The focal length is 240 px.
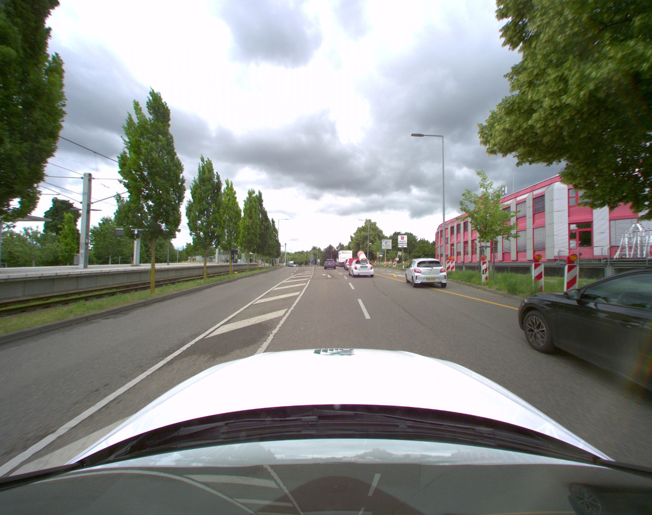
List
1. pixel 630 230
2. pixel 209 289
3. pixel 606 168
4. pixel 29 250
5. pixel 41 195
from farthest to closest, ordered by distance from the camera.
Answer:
pixel 29 250 > pixel 630 230 > pixel 209 289 > pixel 41 195 > pixel 606 168

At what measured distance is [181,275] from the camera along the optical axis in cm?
2380

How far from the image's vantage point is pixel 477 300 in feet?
27.3

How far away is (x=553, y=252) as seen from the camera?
2040 cm

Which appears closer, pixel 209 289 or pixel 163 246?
pixel 209 289

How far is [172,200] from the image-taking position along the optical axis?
10.7m

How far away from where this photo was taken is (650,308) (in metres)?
2.40

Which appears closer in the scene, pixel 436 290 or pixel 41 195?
pixel 41 195

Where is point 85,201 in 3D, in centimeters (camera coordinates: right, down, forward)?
(-1632, -357, 1625)

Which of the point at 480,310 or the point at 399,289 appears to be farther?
the point at 399,289

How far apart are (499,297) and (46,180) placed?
13.9 meters

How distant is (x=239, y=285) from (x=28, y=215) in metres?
8.37

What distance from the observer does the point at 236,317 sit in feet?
20.5

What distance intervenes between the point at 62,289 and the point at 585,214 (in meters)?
34.9

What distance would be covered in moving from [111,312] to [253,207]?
2164 cm

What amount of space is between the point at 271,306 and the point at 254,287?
18.7 ft

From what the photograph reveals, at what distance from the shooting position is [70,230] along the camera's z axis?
29.5 metres

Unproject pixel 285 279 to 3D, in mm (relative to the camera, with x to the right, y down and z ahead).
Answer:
(-3154, 1644, 17068)

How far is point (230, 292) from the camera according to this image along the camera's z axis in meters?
10.9

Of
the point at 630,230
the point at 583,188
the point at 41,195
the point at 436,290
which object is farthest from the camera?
the point at 630,230

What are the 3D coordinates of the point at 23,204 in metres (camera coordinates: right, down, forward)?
(-7.32, -1.21, 5.82)

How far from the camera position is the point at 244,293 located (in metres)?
10.3

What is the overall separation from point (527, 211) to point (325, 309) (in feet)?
84.3
